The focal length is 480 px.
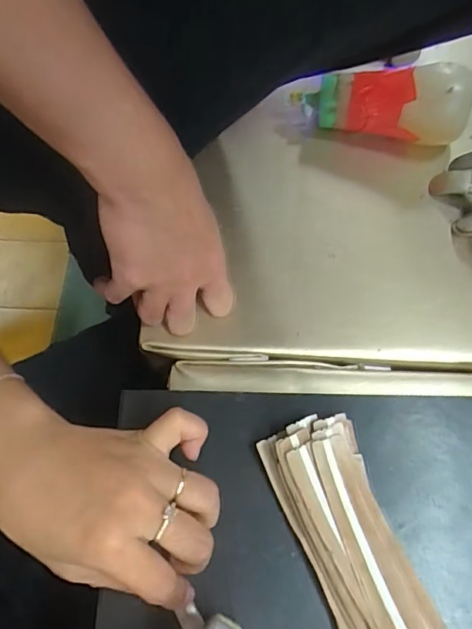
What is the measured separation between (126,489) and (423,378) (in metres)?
0.236

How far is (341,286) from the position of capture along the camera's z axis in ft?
1.252

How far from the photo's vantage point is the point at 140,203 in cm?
27.8

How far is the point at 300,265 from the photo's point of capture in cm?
38.7

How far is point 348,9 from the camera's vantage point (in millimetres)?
228

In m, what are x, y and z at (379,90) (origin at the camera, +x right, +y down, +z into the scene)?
(0.123, -0.191, 0.410)

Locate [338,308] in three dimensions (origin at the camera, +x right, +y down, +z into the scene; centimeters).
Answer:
(8.0, -0.4, 37.5)

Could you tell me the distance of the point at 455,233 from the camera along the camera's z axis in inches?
15.93

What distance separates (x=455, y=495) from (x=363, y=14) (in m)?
0.278

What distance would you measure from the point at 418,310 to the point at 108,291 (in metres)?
0.237

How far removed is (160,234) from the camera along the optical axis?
0.299m

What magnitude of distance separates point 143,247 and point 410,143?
0.276 meters

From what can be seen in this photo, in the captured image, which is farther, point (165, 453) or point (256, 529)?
point (256, 529)

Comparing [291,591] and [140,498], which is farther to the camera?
[291,591]

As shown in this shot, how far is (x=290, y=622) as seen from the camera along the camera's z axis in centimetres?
26.8

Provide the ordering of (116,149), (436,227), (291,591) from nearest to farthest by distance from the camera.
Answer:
(116,149)
(291,591)
(436,227)

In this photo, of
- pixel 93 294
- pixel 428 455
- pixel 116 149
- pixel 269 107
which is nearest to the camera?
pixel 116 149

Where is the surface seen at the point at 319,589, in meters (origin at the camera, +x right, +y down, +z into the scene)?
(0.048, 0.158, 0.275)

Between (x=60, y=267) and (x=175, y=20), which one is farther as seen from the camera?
(x=60, y=267)

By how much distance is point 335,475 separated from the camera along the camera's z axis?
0.292 meters

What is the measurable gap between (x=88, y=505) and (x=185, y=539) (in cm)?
5.0

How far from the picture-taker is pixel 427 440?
12.32 inches

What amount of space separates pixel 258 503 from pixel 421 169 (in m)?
0.320
